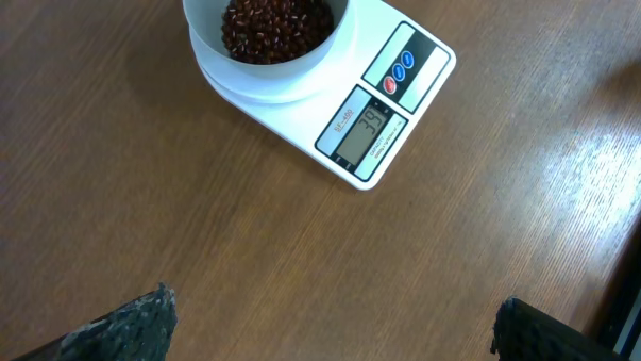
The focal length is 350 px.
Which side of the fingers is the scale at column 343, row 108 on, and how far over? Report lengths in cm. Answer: right 0.3 centimetres
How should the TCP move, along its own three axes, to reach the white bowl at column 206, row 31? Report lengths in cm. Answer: left 10.0 centimetres, up 6.7 centimetres, forward 21.4 centimetres
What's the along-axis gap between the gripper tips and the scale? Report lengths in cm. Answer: roughly 22.7 centimetres
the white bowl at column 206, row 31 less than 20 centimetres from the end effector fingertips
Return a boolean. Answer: false
